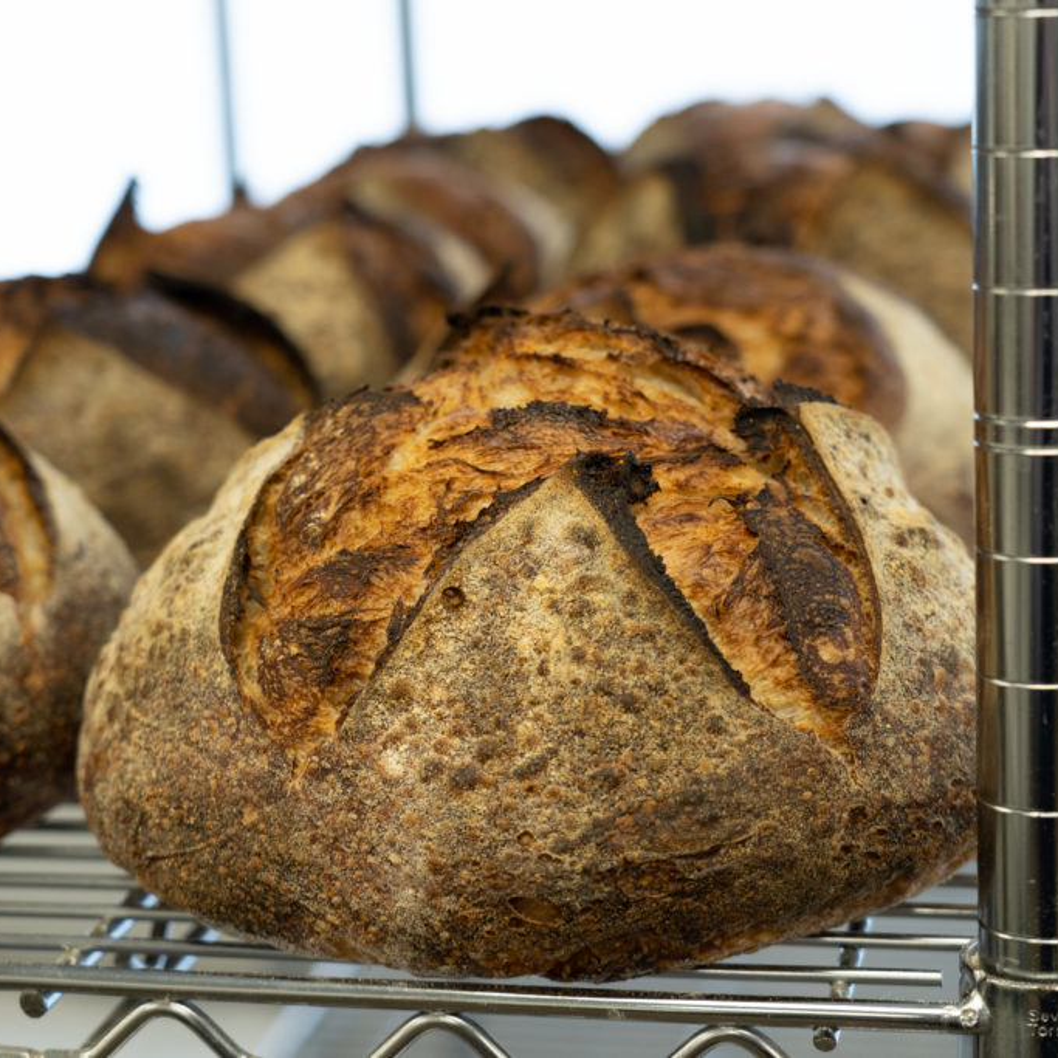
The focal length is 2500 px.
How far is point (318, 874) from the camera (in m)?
0.530
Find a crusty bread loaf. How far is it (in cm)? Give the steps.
Position in the image: (542, 671)
Opposite edges: (85, 722), (967, 626)
Apparent size = √((967 - 85)² + (722 - 626)²) = 887 px
Physical size ≈ 19.0 cm
Depth = focal length · physical size / apparent size = 2500 · 19.0 / 887 = 53.6 cm
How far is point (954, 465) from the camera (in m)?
0.704
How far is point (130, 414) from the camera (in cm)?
74.6
